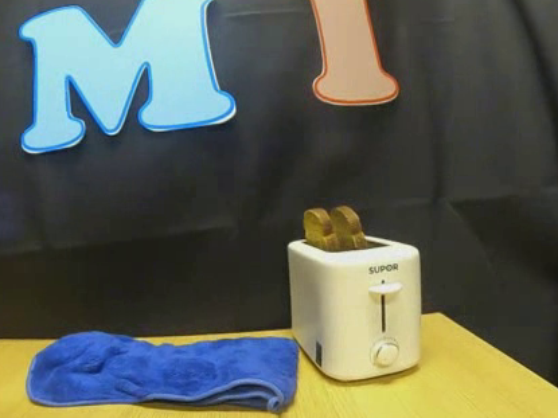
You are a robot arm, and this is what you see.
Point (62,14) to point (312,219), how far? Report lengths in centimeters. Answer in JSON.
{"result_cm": 59.9}
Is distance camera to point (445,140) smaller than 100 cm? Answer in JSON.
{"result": true}
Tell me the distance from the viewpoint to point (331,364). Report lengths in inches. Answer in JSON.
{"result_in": 17.7}
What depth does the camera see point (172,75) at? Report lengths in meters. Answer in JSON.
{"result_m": 0.636}
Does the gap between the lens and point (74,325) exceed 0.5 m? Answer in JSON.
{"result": true}
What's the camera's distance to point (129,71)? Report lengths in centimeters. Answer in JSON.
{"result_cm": 63.1}
